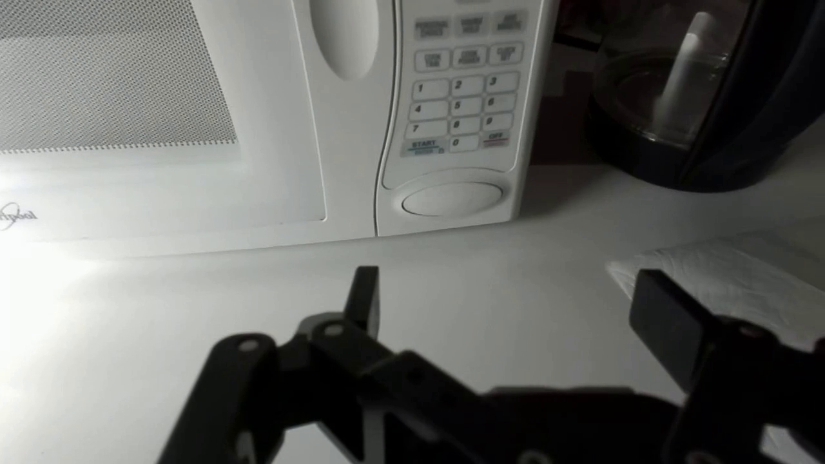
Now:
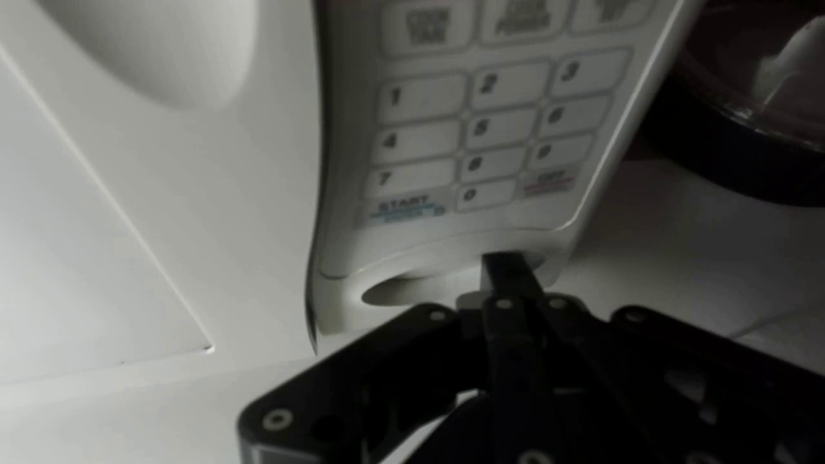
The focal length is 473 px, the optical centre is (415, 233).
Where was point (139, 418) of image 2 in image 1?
[275, 278]
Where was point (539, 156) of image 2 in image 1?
[487, 123]
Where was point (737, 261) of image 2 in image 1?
[642, 221]
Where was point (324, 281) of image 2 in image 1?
[383, 190]
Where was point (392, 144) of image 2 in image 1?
[419, 110]
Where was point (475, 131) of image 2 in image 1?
[455, 107]
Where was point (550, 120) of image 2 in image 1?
[489, 104]
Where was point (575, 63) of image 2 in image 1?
[494, 77]
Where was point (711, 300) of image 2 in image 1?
[620, 241]
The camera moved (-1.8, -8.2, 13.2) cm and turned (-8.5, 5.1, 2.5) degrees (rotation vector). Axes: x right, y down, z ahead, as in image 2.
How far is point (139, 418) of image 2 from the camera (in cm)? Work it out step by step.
Match in image 1: (275, 278)
Lens distortion: small
Corrected for the turn = (275, 278) rotated by (8.5, -5.1, -2.5) degrees = (229, 215)
Shift in y = 215 - 418 = -203 px
Pixels from centre = 215 - 233 = -18 px
Depth = (focal length × move down - pixels from centre × move ahead) / shift = (473 × (-8.2) - (-18) × 13.2) / (-203) = (-3878.6 - (-237.6)) / (-203) = -3641 / (-203) = 17.9 cm
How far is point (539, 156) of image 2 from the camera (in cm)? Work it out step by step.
Match in image 1: (487, 123)
Lens distortion: small
Corrected for the turn = (487, 123) rotated by (8.5, -5.1, -2.5) degrees = (440, 45)
Shift in y = 45 - 156 = -111 px
Pixels from centre = 45 - 233 = -188 px
Depth = (focal length × move down - pixels from centre × move ahead) / shift = (473 × (-8.2) - (-188) × 13.2) / (-111) = (-3878.6 - (-2481.6)) / (-111) = -1397 / (-111) = 12.6 cm
